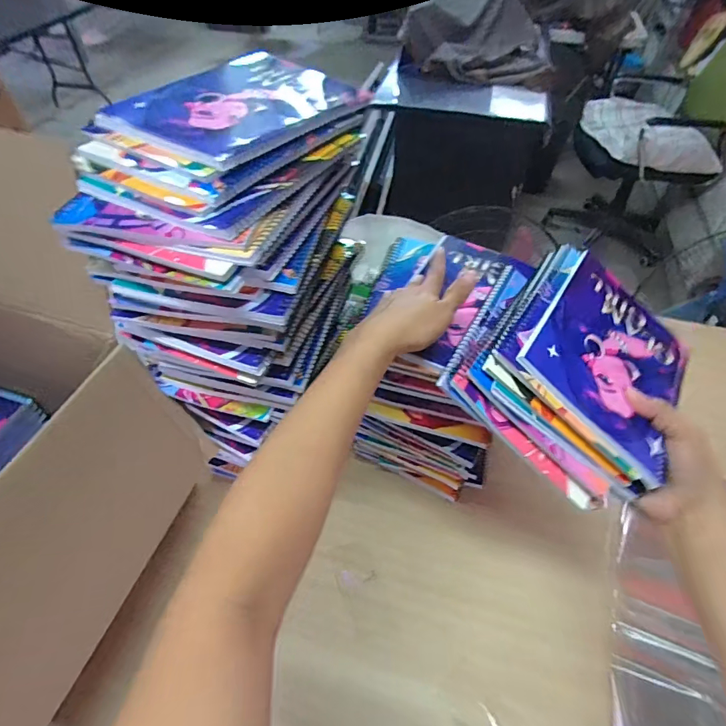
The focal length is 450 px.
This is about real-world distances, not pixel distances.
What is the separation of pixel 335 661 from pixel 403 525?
0.182m

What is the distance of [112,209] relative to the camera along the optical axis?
33.4 centimetres

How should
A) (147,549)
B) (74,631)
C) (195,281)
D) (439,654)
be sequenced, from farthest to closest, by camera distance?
1. (439,654)
2. (147,549)
3. (74,631)
4. (195,281)

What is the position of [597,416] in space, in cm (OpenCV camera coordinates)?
(18.3, 4.2, 35.3)

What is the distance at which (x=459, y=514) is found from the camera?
24.64 inches

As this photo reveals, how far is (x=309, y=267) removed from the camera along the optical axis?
0.375 m

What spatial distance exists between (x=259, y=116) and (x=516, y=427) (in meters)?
0.333

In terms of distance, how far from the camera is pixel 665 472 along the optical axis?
36.0cm

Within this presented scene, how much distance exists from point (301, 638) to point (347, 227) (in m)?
0.692

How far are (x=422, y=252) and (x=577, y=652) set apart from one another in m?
0.504

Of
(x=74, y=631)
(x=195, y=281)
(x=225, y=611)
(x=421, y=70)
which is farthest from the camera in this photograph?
(x=421, y=70)

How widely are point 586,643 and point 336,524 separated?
1.074ft

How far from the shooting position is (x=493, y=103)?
83.41 inches

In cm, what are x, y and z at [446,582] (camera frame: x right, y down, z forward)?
(10.5, 27.8, 57.5)

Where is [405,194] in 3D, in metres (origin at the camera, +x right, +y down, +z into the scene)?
(0.228, -0.908, 2.445)

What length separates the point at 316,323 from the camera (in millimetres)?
458

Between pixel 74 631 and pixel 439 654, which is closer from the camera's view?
pixel 74 631

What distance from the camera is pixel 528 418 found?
0.362m

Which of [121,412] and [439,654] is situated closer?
[121,412]

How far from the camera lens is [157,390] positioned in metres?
0.466

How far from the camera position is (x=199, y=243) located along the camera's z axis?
1.032ft

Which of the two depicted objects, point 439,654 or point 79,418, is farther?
point 439,654

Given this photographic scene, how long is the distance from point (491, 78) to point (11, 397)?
2379 mm
